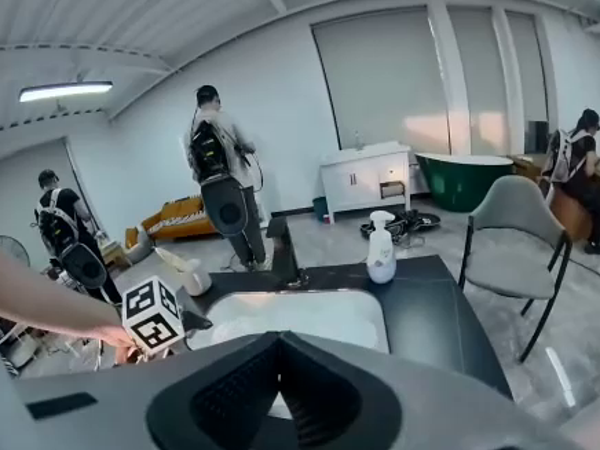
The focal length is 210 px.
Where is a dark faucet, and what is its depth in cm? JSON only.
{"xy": [285, 270], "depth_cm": 53.7}
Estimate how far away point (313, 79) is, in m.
2.37
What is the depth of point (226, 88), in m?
2.72
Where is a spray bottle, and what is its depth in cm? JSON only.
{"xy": [380, 258], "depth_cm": 42.9}
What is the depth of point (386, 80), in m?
2.16
